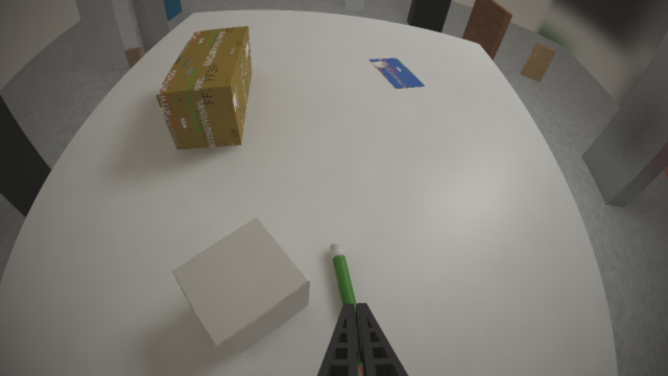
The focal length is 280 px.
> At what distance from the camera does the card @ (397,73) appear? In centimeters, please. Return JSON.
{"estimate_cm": 39.1}
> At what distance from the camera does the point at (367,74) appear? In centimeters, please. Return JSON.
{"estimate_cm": 38.0}
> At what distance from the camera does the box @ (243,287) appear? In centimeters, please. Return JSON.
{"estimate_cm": 13.3}
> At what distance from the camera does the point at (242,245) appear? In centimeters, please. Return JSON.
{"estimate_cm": 14.7}
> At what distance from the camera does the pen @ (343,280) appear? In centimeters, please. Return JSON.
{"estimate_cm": 19.4}
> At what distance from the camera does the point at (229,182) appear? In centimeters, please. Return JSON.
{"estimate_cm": 24.6}
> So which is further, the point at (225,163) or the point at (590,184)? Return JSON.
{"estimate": "point at (590,184)"}
